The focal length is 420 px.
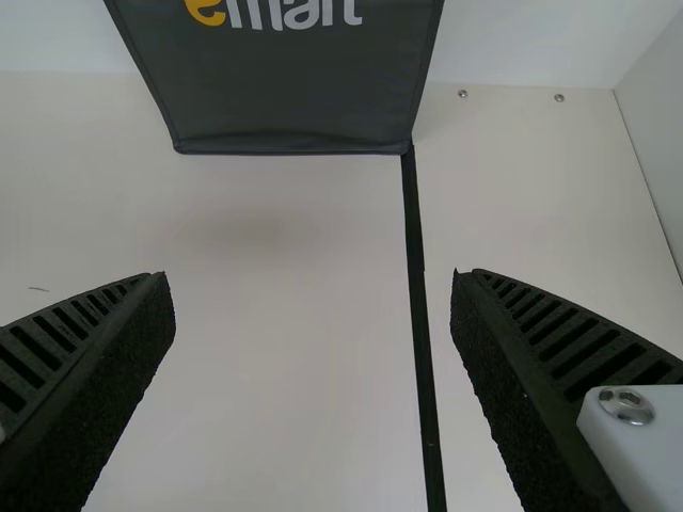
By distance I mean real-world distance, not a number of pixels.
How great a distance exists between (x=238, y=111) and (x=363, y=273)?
0.743ft

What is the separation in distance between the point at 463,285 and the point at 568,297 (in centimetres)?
42.4

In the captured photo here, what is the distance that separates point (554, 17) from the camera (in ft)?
1.66

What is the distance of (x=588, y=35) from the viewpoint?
529 mm

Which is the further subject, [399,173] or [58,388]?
[399,173]

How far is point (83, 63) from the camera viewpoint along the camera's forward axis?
0.56 metres

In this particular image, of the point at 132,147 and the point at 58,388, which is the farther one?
the point at 132,147

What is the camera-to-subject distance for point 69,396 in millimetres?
70

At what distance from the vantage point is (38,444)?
0.06 m

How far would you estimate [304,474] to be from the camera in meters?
0.38

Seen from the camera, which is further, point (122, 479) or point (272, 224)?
point (272, 224)

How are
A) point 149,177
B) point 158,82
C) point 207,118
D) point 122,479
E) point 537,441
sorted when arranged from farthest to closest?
point 149,177, point 207,118, point 158,82, point 122,479, point 537,441

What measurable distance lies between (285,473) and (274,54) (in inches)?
15.20

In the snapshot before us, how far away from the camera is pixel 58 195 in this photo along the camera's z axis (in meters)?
0.49

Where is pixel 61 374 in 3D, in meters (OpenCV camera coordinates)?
(-0.050, 0.021, 0.074)

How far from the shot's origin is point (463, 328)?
0.11 meters

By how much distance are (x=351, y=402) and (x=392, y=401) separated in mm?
40

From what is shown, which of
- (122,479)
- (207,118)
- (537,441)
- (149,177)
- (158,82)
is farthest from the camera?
(149,177)

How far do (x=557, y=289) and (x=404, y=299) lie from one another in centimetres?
17.4

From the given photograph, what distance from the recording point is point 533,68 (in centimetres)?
57.6

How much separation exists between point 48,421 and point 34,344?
0.02 meters

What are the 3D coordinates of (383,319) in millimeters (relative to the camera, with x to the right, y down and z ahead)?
(44, 67, 444)

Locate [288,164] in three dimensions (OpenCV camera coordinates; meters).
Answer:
(-0.067, -0.113, 0.523)
